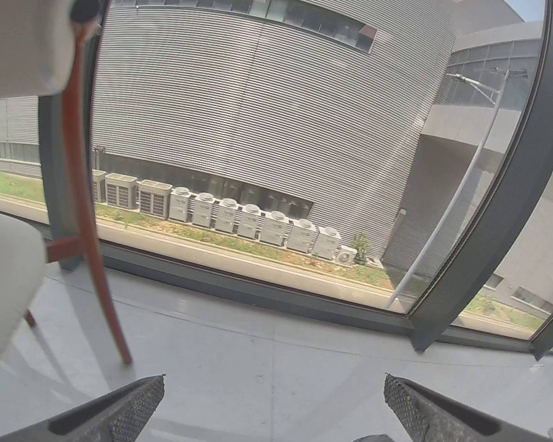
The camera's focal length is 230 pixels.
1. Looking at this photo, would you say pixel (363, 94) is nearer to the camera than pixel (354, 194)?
Yes.
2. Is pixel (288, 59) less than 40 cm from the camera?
No.
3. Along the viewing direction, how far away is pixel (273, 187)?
Roughly 74.7 cm.
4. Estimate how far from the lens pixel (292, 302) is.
About 81.6 cm from the camera.
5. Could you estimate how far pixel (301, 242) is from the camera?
I'd say 81.8 cm.
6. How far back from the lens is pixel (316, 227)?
About 79.9 cm from the camera.
